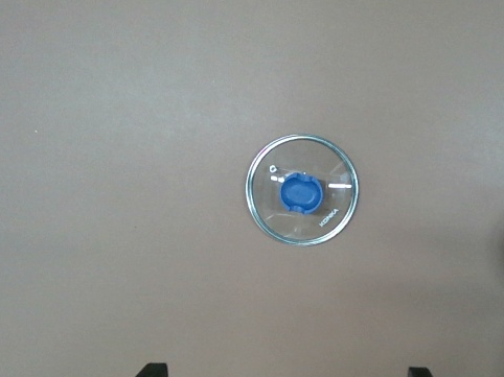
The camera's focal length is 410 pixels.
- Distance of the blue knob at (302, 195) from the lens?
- 57.2 cm.
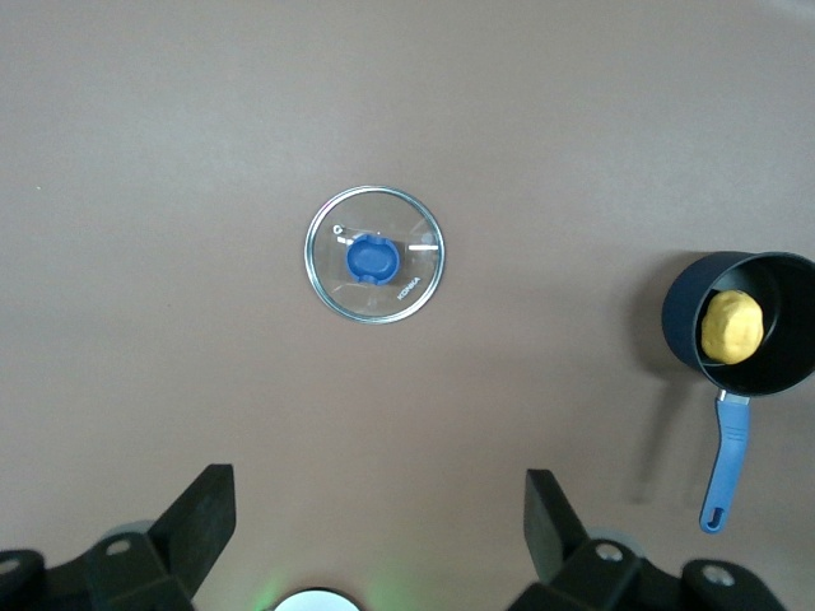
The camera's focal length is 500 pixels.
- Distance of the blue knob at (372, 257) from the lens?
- 55.9 cm.
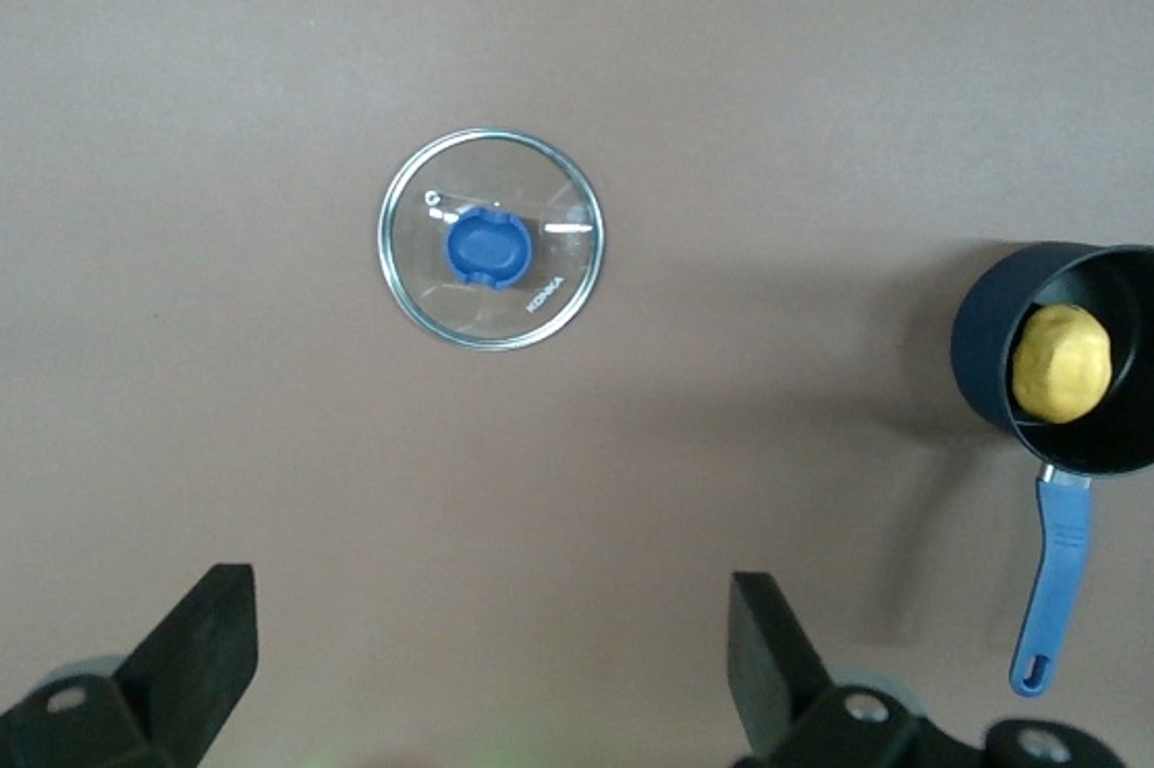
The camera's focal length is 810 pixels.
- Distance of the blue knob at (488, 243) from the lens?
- 56.6 cm.
